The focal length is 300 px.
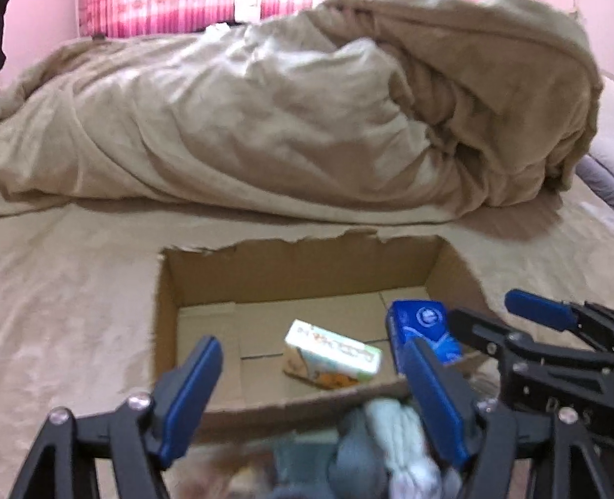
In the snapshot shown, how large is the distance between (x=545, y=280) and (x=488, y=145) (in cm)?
21.3

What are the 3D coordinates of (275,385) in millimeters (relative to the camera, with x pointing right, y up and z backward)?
(-24, -101, -211)

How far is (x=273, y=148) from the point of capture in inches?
12.68

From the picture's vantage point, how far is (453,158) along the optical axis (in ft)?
1.37

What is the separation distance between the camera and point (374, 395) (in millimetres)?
164

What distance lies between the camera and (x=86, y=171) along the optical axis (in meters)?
0.32

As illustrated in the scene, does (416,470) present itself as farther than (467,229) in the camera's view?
No

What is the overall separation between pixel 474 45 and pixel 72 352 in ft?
1.72

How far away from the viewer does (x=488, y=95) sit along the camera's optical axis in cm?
29.3

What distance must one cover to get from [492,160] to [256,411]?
0.44m

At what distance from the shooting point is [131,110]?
0.31 m

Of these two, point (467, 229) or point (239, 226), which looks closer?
point (239, 226)

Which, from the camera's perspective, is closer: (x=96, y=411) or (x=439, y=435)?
(x=439, y=435)

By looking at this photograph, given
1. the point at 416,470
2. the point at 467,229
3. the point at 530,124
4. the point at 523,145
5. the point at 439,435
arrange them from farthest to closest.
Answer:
the point at 467,229 > the point at 523,145 > the point at 530,124 > the point at 416,470 > the point at 439,435

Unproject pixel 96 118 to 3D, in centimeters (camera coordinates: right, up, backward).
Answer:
(-28.1, 17.9, -30.6)

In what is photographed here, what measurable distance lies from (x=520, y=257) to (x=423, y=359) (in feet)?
1.29

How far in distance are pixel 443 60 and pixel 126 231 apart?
0.45 metres

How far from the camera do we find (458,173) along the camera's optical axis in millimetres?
415

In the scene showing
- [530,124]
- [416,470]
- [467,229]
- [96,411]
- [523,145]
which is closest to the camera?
[416,470]

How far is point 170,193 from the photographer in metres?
0.35

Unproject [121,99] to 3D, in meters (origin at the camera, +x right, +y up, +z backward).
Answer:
(-0.243, 0.201, -0.309)

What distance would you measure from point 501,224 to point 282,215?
36.1 centimetres

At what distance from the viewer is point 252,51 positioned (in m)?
0.41
